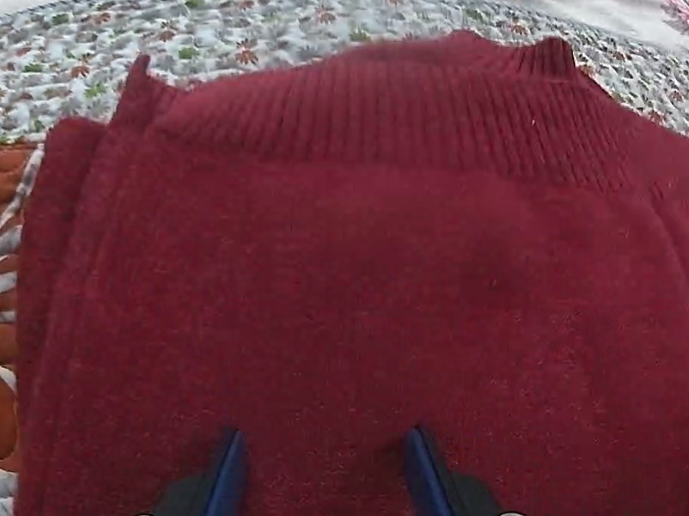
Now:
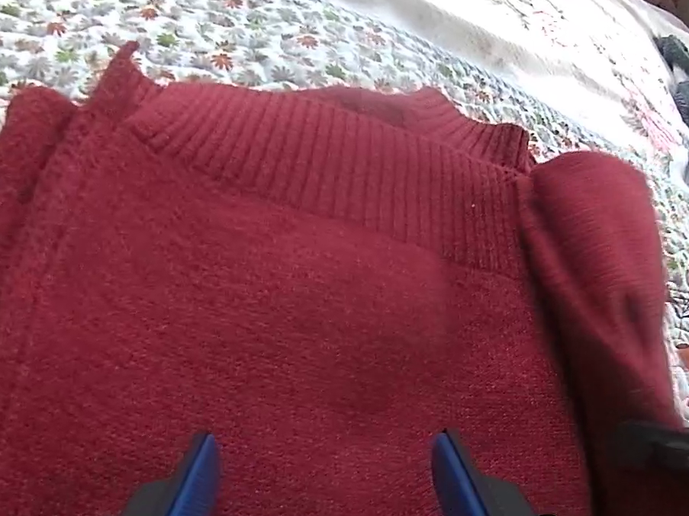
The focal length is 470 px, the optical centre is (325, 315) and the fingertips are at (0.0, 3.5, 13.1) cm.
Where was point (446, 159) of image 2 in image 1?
[493, 84]
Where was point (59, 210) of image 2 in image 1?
[98, 215]
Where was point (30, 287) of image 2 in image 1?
[76, 287]
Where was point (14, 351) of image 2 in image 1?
[65, 348]
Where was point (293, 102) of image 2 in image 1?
[320, 69]
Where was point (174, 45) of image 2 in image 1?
[196, 55]
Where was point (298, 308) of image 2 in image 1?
[358, 255]
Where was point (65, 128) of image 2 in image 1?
[97, 145]
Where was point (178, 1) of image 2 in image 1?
[191, 18]
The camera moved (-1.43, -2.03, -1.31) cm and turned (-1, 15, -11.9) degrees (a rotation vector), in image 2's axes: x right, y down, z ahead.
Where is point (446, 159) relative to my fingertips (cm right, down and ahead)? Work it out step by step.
Match in image 1: (493, 84)
Lens distortion: too large to triangulate
Depth ≈ 21.6 cm
Right of the camera ≈ 5.9 cm
Down from the camera ≈ -7.6 cm
From the fingertips = (right, down, depth) - fingertips = (5.9, -7.6, 21.6) - (0.0, 3.5, 13.1) = (5.9, -11.1, 8.5) cm
Between the fingers? no
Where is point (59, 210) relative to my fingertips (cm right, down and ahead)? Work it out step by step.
Match in image 1: (98, 215)
Lens distortion: too large to triangulate
Depth ≈ 13.1 cm
Right of the camera ≈ -8.6 cm
Down from the camera ≈ -3.4 cm
From the fingertips = (right, down, depth) - fingertips = (-8.6, -3.4, 13.1) - (0.0, 3.5, 13.1) = (-8.6, -6.9, 0.0) cm
Between the fingers? no
